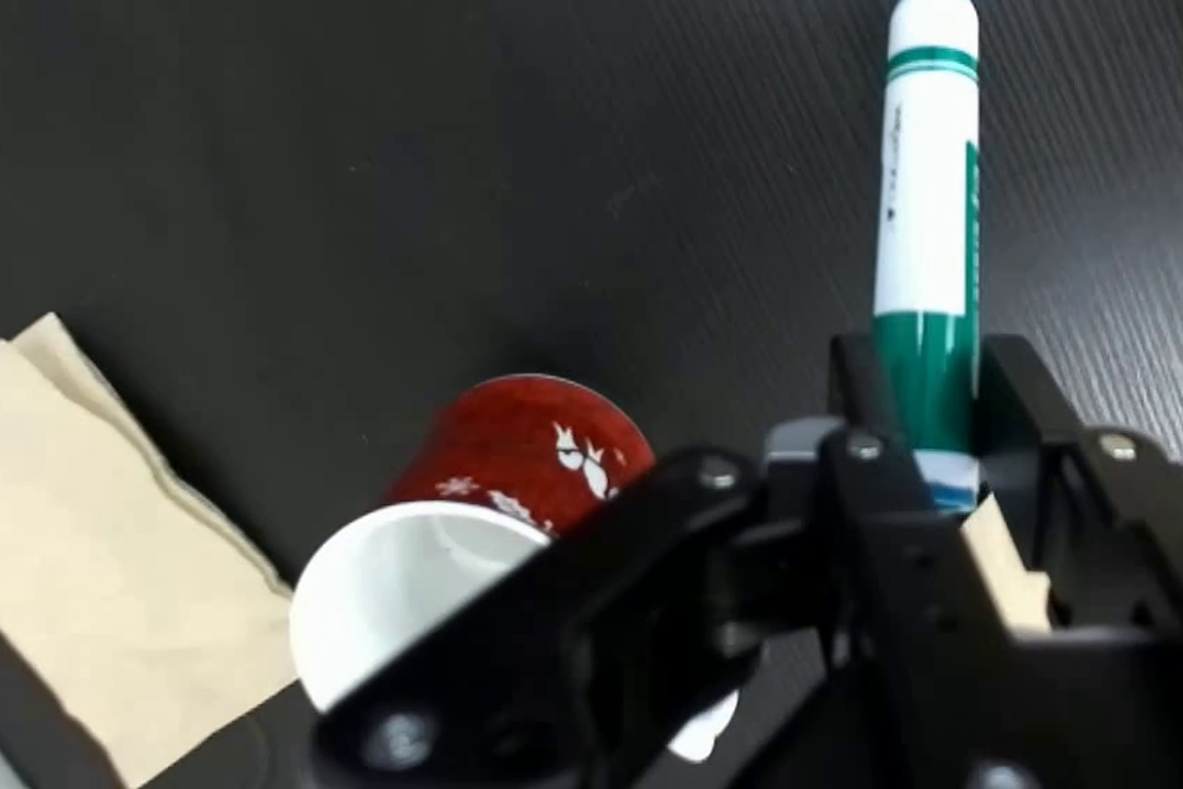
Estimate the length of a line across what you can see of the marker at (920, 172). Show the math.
True size ≈ 1.7 cm
Edge pixels: (883, 172), (977, 173)
Size in the image = √((977 − 883)² + (173 − 172)²) = 94 px
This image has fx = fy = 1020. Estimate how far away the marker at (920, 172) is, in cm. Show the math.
Depth = focal length × true size ÷ size in the image = 1020 × 1.7 ÷ 94 = 18.4 cm
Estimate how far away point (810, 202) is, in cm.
33.5
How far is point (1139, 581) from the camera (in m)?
0.100
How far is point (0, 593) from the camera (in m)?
0.388
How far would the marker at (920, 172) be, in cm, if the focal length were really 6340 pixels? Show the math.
Depth = focal length × true size ÷ size in the image = 6340 × 1.7 ÷ 94 = 114.7 cm
